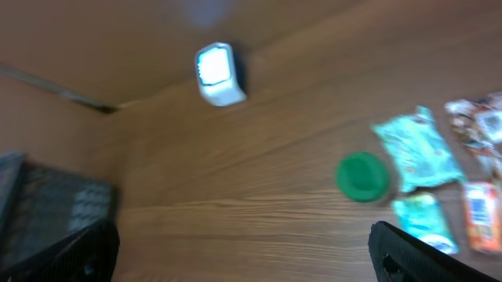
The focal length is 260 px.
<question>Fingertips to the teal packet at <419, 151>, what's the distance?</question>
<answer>I'd put it at 13.9 in.</answer>
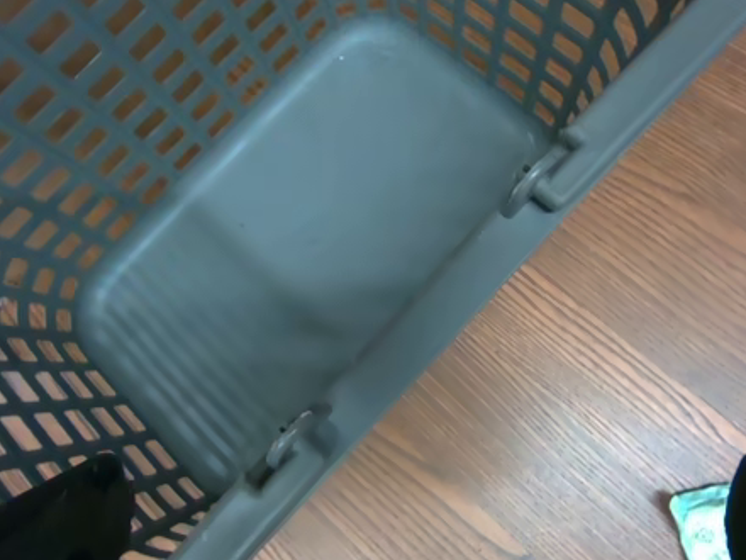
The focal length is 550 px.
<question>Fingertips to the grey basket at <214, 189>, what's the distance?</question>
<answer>I'd put it at 15.9 in.</answer>
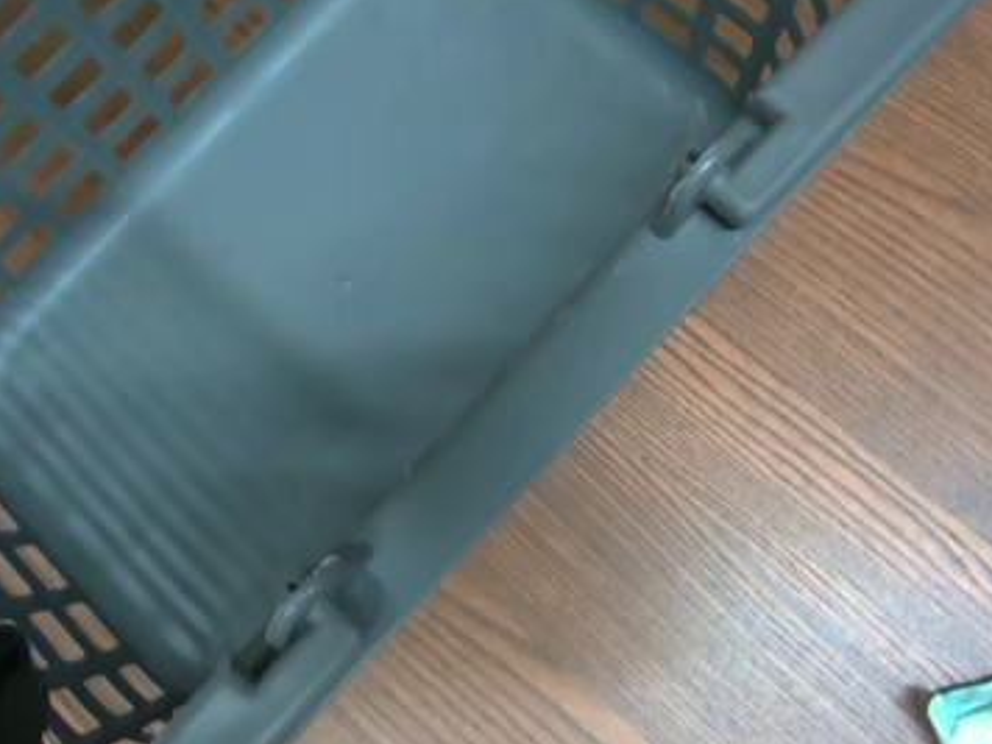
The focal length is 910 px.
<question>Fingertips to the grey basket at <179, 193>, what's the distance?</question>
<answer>I'd put it at 15.9 in.</answer>
